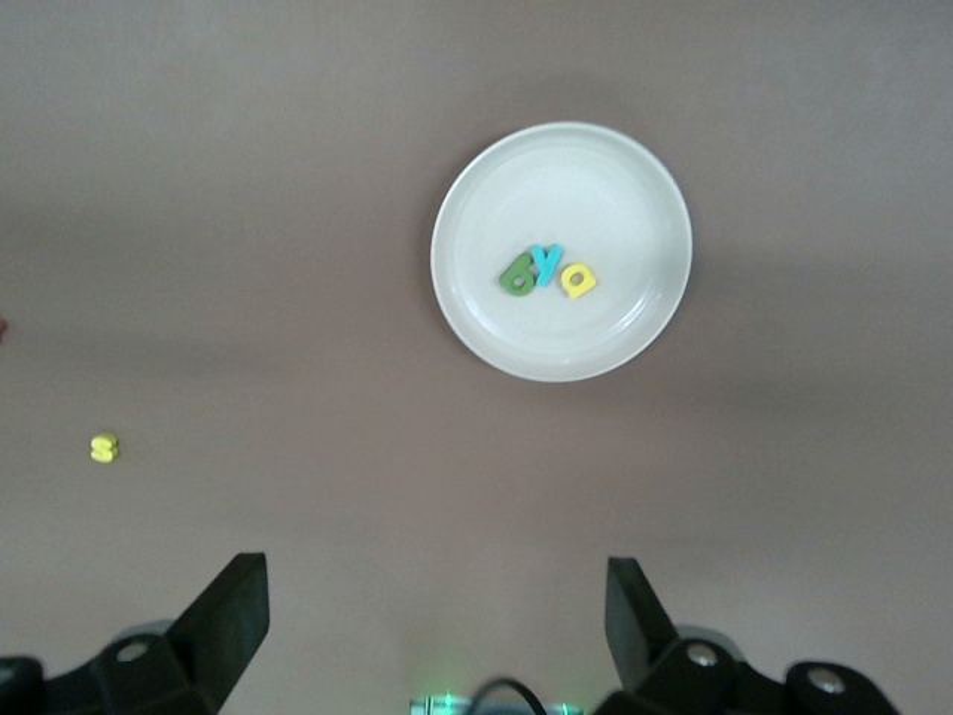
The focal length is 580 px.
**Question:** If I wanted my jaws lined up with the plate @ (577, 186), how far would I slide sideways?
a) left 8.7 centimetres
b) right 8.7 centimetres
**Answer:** b

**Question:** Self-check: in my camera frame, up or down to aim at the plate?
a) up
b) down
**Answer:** a

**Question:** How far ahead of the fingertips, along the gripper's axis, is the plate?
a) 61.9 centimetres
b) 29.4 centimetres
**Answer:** b

